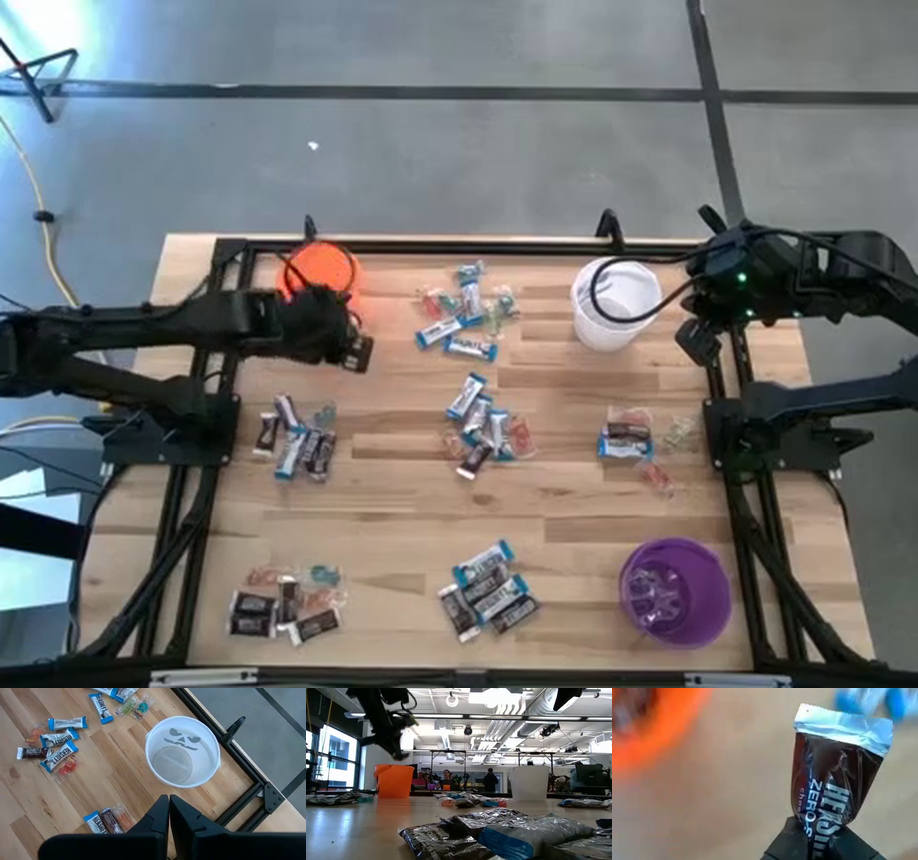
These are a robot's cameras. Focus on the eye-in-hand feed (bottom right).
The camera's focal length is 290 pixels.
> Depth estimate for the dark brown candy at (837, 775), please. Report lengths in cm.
Around 9 cm.
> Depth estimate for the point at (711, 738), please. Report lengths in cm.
Around 23 cm.
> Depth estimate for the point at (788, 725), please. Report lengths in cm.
Around 24 cm.
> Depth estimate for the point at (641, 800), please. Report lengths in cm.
Around 21 cm.
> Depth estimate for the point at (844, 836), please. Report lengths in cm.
Around 8 cm.
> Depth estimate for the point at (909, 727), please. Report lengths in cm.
Around 26 cm.
